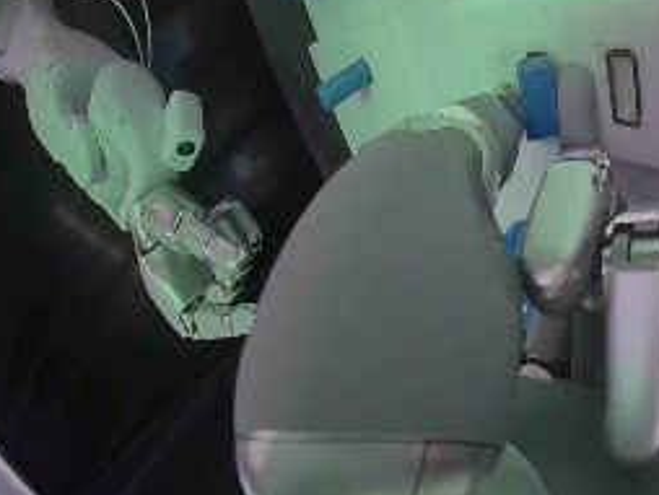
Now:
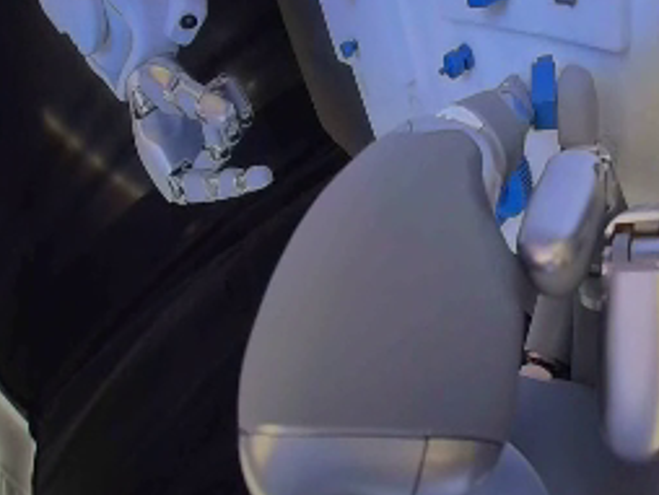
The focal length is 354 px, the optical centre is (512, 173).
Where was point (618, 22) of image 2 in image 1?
out of view
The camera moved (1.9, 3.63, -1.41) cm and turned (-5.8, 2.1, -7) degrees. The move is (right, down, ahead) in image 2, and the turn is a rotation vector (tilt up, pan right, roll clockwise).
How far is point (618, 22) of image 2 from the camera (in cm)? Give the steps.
Match in image 1: out of view, so can't triangulate
Estimated depth: about 13.5 cm
